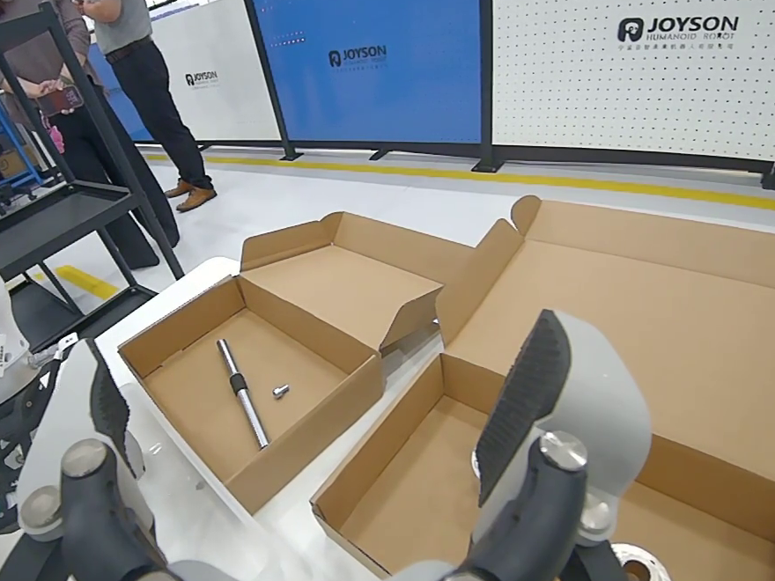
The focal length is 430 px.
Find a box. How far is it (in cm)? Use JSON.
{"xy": [277, 343], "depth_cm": 60.3}
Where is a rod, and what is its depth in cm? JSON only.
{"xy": [239, 385], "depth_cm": 54.3}
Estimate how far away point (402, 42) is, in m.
2.039
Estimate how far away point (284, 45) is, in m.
2.450
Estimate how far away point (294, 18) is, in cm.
231.1
